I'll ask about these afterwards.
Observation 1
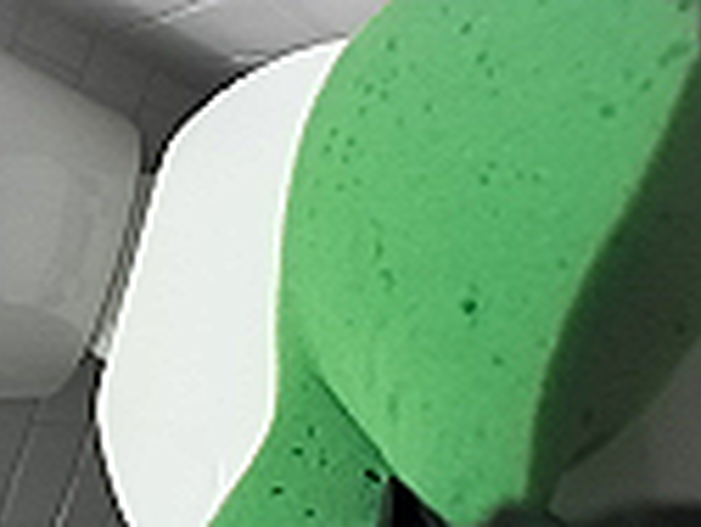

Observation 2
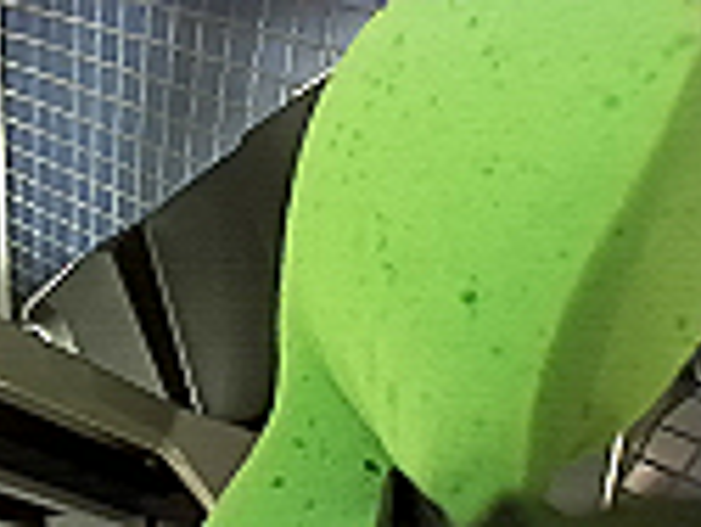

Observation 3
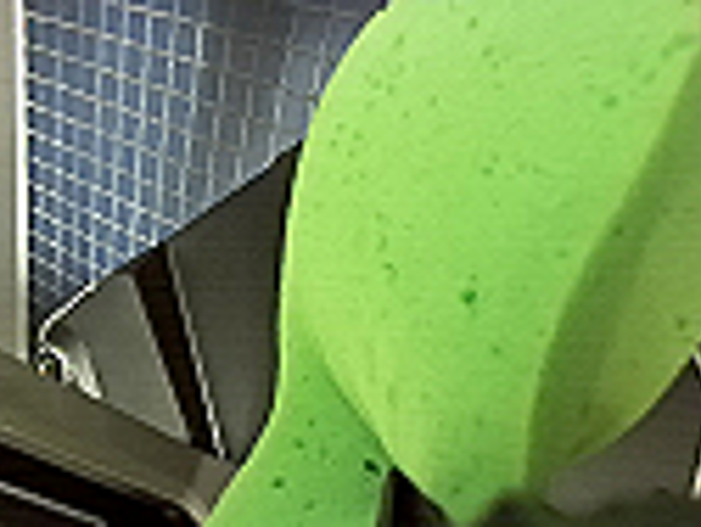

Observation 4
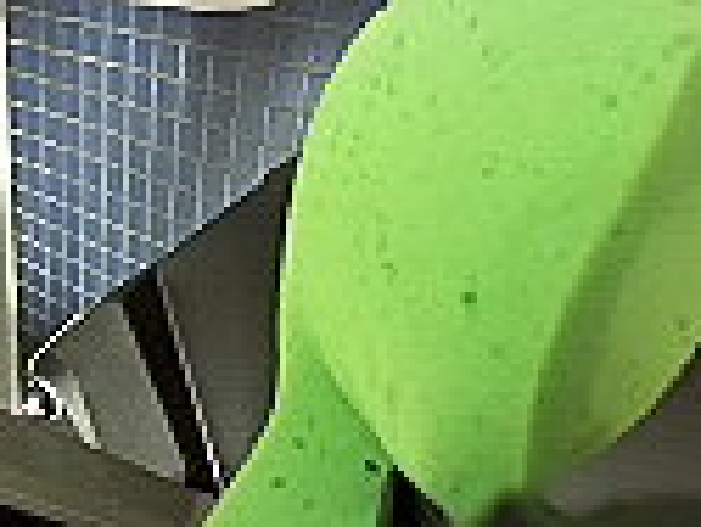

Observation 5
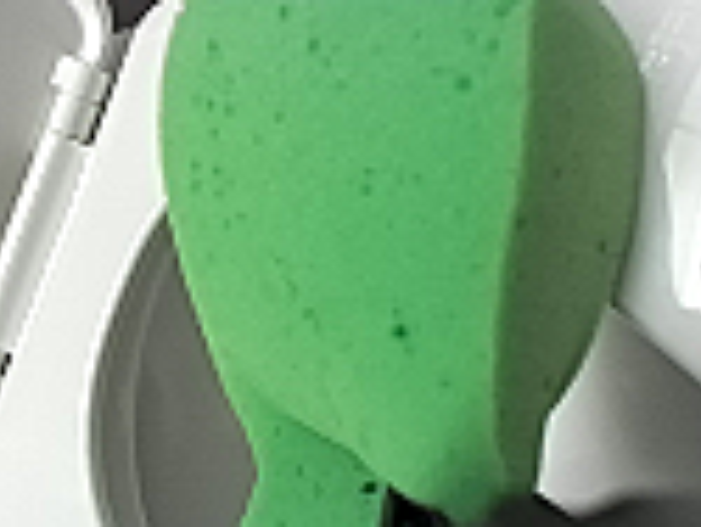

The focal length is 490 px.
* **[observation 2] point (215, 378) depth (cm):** 50
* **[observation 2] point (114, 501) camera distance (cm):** 30
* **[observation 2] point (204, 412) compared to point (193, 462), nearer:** point (193, 462)
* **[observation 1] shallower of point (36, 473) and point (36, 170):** point (36, 170)
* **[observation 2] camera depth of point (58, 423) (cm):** 29
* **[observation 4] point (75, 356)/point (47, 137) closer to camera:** point (75, 356)
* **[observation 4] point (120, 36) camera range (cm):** 75
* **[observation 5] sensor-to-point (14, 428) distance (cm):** 28
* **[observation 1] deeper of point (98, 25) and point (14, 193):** point (98, 25)
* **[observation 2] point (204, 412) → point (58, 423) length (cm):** 23
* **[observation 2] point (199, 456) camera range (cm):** 33
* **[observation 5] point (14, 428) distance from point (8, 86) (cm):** 19
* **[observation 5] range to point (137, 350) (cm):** 30
